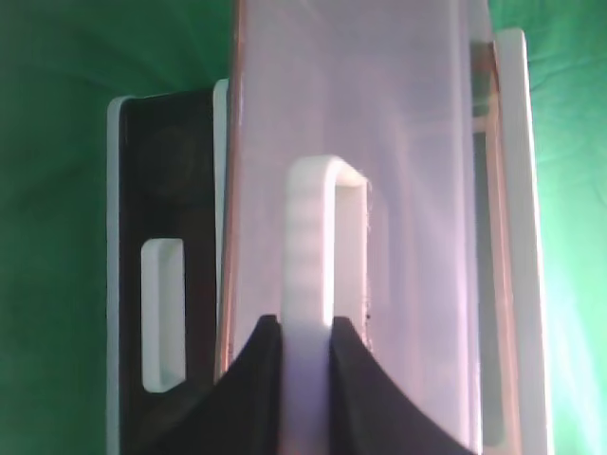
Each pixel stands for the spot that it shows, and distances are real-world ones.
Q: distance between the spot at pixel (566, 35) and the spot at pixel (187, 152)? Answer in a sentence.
A straight line from the spot at pixel (566, 35) to the spot at pixel (187, 152) would be 390 mm long.

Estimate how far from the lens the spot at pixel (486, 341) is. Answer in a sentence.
The estimated depth of the spot at pixel (486, 341) from the camera is 263 mm.

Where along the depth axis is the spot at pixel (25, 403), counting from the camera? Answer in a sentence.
The spot at pixel (25, 403) is at a depth of 270 mm.

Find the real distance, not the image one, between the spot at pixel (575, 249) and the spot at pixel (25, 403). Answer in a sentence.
Measured point to point, the spot at pixel (575, 249) and the spot at pixel (25, 403) are 465 mm apart.

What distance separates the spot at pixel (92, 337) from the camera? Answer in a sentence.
The spot at pixel (92, 337) appears at a camera distance of 319 mm.

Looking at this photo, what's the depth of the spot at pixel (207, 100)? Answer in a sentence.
The z-distance from the camera to the spot at pixel (207, 100) is 330 mm.

